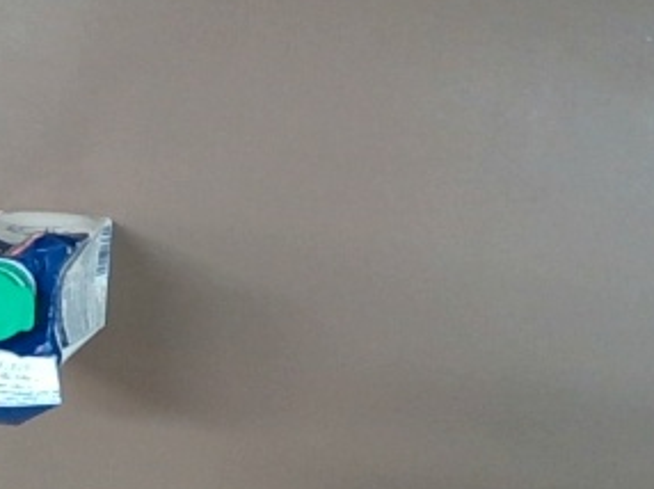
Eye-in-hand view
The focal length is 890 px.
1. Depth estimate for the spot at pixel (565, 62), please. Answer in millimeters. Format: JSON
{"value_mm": 582}
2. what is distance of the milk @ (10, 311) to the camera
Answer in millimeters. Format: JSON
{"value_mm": 351}
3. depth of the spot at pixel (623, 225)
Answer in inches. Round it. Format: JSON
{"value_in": 24}
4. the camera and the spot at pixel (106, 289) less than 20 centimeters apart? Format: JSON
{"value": false}
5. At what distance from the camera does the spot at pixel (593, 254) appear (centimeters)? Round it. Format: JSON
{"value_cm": 60}
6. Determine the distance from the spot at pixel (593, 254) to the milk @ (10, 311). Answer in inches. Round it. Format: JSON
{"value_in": 15}
